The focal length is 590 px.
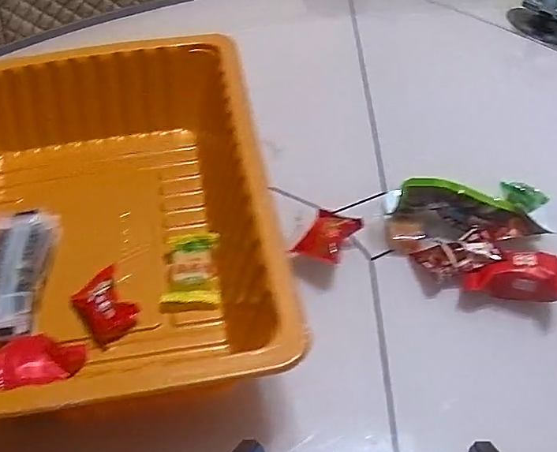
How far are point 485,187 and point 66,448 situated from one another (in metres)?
0.334

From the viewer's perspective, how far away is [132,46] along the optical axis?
15.72 inches

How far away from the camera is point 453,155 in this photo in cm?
44.3

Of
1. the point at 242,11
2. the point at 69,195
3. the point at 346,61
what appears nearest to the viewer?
the point at 69,195

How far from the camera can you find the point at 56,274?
34.2cm

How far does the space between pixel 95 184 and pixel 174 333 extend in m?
0.136

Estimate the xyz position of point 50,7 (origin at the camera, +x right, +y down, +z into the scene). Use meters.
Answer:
(-0.458, -0.439, 1.050)

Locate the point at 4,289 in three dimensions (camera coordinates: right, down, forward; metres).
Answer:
(-0.154, 0.030, 0.303)

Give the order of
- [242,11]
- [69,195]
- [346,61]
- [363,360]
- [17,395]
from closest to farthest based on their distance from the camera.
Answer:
[17,395] → [363,360] → [69,195] → [346,61] → [242,11]

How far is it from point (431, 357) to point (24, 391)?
0.709ft

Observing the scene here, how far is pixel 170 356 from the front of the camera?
30.8cm

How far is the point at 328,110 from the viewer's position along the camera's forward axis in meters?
0.470

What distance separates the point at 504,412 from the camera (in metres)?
0.294

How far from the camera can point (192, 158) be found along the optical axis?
0.416m

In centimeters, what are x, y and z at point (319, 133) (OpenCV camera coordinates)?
(3.0, -7.1, 44.9)

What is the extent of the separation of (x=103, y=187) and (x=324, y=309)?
0.175 metres

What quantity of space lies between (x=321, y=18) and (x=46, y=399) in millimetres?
482

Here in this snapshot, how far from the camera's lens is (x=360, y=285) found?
0.350 meters

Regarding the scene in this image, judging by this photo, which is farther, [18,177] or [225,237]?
[18,177]

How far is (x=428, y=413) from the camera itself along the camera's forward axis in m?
0.293

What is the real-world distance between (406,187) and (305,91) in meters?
0.170

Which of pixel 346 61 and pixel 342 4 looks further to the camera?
pixel 342 4

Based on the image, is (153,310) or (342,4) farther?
(342,4)
